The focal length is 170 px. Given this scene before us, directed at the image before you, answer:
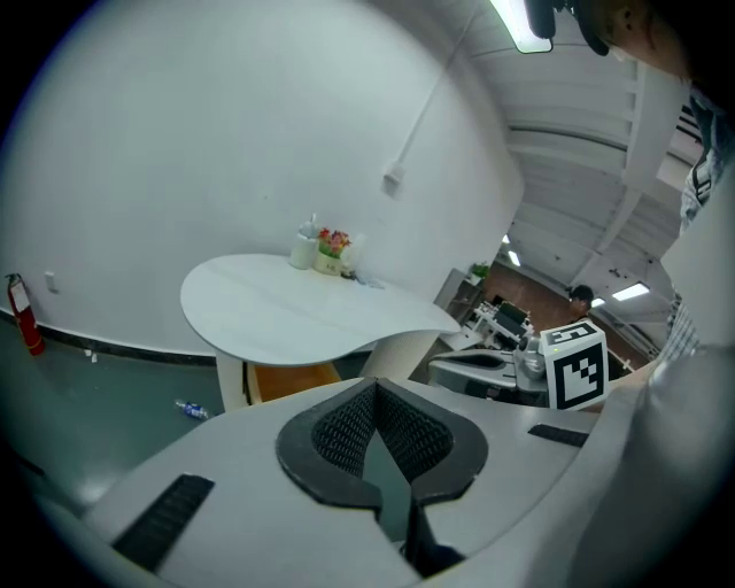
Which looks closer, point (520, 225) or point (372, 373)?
point (372, 373)

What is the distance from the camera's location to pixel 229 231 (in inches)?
22.14

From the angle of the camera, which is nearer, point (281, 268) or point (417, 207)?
point (281, 268)

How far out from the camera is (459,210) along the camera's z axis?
1.17m

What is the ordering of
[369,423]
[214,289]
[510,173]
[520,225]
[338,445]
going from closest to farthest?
1. [338,445]
2. [369,423]
3. [214,289]
4. [510,173]
5. [520,225]

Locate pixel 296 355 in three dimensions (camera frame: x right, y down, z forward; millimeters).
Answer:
(-137, 116, 301)

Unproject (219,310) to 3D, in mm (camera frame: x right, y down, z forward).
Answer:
(-310, 36, 292)

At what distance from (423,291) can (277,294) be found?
46.32 inches

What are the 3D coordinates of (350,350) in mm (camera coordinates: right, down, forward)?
(-44, 131, 382)

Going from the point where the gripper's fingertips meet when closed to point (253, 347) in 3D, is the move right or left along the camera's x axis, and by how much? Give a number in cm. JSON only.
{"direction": "left", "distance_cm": 21.4}

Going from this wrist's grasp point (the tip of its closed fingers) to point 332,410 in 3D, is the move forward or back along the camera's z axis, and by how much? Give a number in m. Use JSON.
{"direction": "back", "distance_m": 0.044}

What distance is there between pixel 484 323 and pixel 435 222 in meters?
3.44

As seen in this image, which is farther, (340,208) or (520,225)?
(520,225)

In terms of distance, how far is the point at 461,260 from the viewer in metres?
1.49

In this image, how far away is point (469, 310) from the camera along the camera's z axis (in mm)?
1912

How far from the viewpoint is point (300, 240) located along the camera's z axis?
0.61 m

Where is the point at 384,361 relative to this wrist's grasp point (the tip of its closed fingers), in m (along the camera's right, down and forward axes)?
(0.072, 0.334, 0.840)

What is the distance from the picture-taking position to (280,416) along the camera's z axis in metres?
0.06

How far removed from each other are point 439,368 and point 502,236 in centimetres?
234.2

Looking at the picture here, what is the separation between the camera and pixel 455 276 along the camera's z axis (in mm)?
1459

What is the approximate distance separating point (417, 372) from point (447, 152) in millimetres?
1809

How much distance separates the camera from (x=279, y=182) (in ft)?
1.89

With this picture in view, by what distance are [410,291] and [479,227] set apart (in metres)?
0.93

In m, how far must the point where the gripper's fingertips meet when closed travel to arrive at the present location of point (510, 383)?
0.14

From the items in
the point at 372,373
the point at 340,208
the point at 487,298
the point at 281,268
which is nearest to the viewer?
the point at 281,268

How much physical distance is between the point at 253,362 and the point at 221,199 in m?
0.65

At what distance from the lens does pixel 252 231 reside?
0.61 m
